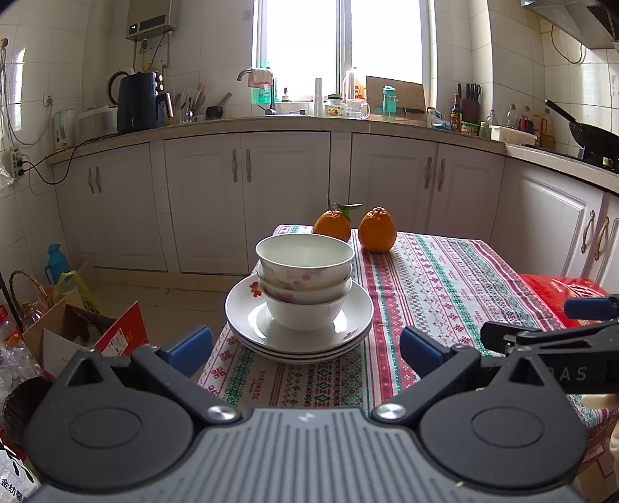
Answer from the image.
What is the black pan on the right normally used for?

frying or cooking food

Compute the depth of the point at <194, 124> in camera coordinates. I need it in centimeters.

107.3

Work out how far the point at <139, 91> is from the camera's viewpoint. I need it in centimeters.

102.6

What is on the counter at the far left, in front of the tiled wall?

a dark electric kettle

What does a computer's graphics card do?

It processes and produces the images shown on the screen.

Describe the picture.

A robot gripper faces a kitchen table with stacked bowls and plates and two orange fruits on a patterned cloth, with cabinets and a window behind.

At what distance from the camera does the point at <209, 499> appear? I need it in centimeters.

3.2

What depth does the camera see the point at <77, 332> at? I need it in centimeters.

75.8

